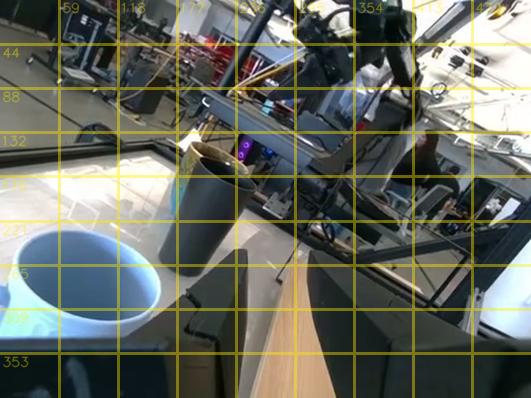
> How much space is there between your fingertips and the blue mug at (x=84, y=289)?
Approx. 15.1 cm.
